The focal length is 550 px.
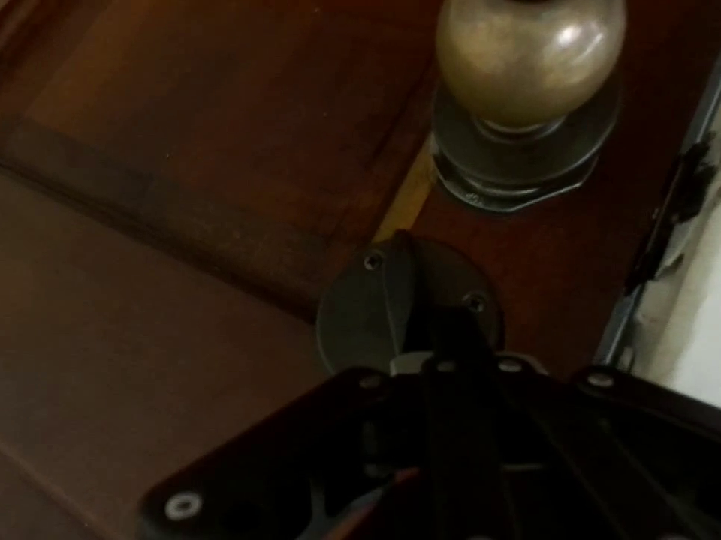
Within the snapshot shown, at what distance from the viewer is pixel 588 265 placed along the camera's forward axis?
0.618ft

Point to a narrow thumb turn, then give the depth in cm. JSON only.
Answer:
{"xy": [396, 289], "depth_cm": 18.5}

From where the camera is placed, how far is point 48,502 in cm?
21.4

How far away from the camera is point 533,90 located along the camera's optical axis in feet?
0.51

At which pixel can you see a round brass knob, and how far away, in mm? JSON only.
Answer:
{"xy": [530, 60], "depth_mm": 149}

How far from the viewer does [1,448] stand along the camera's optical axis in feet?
0.71

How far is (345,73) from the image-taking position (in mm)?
266

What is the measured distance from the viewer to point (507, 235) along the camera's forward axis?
199mm

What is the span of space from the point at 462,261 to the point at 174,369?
0.379 ft

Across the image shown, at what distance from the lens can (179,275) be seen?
8.92 inches

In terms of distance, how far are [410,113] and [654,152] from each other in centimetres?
10.0

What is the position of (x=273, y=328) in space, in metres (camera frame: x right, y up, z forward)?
(-0.033, -0.022, 0.206)

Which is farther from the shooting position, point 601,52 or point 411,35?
point 411,35

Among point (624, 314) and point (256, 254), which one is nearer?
point (624, 314)

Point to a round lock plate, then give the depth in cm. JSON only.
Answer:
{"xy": [355, 315], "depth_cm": 18.8}

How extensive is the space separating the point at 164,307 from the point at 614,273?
16.9 centimetres

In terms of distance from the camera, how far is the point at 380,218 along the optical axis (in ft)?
0.76

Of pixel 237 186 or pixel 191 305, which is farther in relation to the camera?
pixel 237 186

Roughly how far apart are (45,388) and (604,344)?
0.21 metres

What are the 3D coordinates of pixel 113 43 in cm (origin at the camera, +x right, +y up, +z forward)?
(-14.3, 13.1, 31.7)
